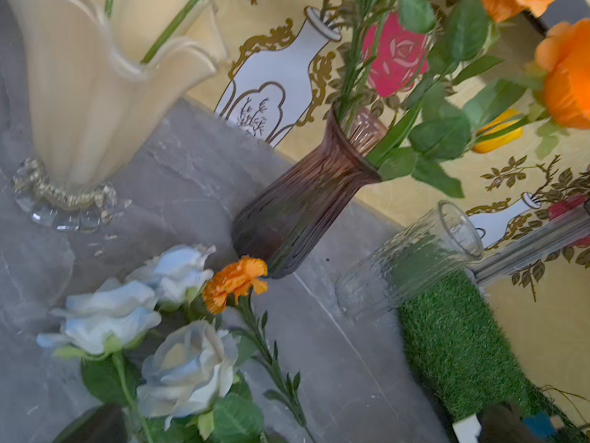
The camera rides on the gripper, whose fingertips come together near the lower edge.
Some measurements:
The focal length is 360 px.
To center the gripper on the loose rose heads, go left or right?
Left, judging by the image.
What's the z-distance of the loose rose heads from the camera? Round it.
I'd estimate 26 centimeters.
